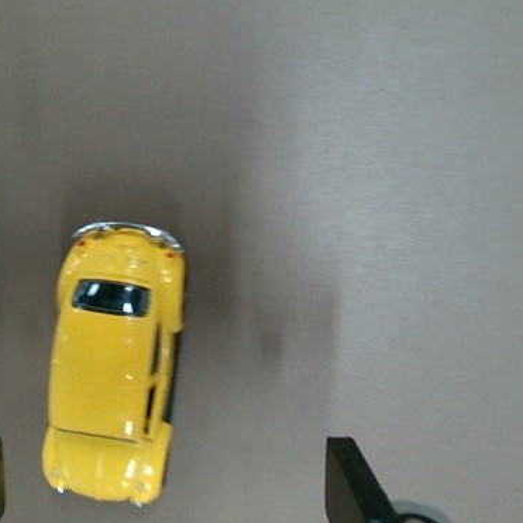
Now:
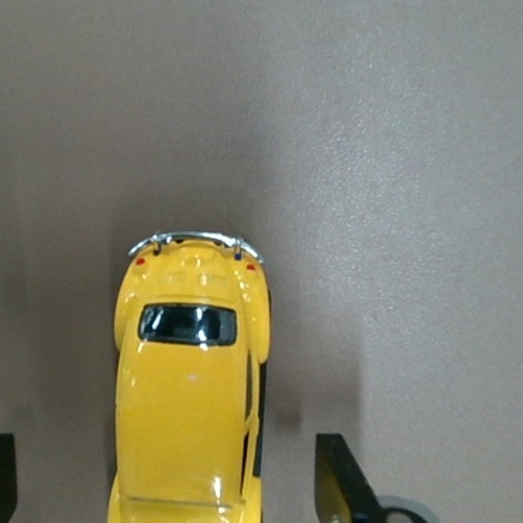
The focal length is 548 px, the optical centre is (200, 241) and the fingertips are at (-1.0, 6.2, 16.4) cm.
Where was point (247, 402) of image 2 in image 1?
[153, 363]
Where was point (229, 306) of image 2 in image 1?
[147, 286]
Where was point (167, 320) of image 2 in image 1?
[96, 293]
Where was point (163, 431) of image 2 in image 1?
[87, 380]
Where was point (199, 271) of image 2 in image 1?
[128, 255]
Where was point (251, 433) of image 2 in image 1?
[159, 386]
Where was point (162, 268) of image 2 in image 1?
[99, 250]
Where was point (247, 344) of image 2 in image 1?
[159, 318]
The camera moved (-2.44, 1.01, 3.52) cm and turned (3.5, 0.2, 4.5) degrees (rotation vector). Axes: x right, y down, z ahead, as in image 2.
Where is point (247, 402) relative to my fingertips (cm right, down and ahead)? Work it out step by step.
Same point in image 1: (153, 363)
Lens distortion: small
With the camera's turn undone = (153, 363) rotated by (-3.5, -0.2, -4.5) degrees = (162, 402)
Disparity in x = 162 - 247 = -85 px
Pixels from centre = 162 - 200 = -38 px
Depth = (focal length * move right - pixels from centre * move ahead) / disparity = (548 * (-2.44) - (-38) * 3.52) / (-85) = (-1337.12 - (-133.76)) / (-85) = -1203.36 / (-85) = 14.2 cm
Right of the camera = (x - centre x) * depth / focal length = (247 - 200) * 14.2 / 548 = 1.2 cm
Down from the camera = (y - centre y) * depth / focal length = (402 - 241) * 14.2 / 548 = 4.2 cm
From the fingertips = (right, down, depth) - fingertips = (1.2, 4.2, 14.2) - (-1.0, 6.2, 16.4) = (2.2, -2.0, -2.2) cm
Is that point where the fingertips would close? no
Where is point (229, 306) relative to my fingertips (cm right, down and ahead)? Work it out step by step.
Same point in image 1: (147, 286)
Lens distortion: small
With the camera's turn undone = (147, 286) rotated by (-3.5, -0.2, -4.5) degrees = (150, 324)
Disparity in x = 150 - 229 = -79 px
Pixels from centre = 150 - 200 = -50 px
Depth = (focal length * move right - pixels from centre * move ahead) / disparity = (548 * (-2.44) - (-50) * 3.52) / (-79) = (-1337.12 - (-176)) / (-79) = -1161.12 / (-79) = 14.7 cm
Right of the camera = (x - centre x) * depth / focal length = (229 - 200) * 14.7 / 548 = 0.8 cm
Down from the camera = (y - centre y) * depth / focal length = (306 - 241) * 14.7 / 548 = 1.7 cm
From the fingertips = (right, down, depth) - fingertips = (0.8, 1.7, 14.7) - (-1.0, 6.2, 16.4) = (1.8, -4.5, -1.7) cm
Is that point where the fingertips would close? no
